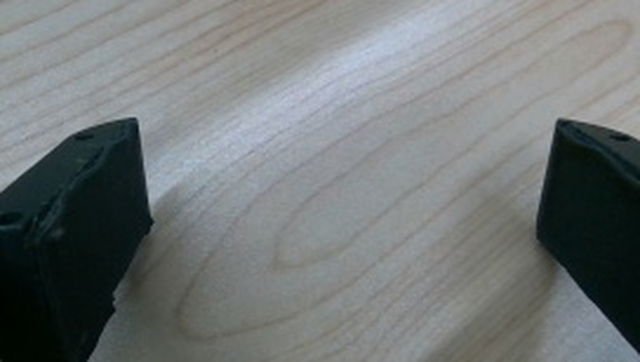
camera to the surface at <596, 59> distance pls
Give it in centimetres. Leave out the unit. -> 13
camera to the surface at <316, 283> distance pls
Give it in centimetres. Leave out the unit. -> 10
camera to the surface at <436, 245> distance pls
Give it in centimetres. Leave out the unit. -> 11
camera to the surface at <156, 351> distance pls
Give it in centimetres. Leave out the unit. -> 10
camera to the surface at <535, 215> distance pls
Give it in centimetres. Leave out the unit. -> 11
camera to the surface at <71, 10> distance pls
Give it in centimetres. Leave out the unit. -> 13
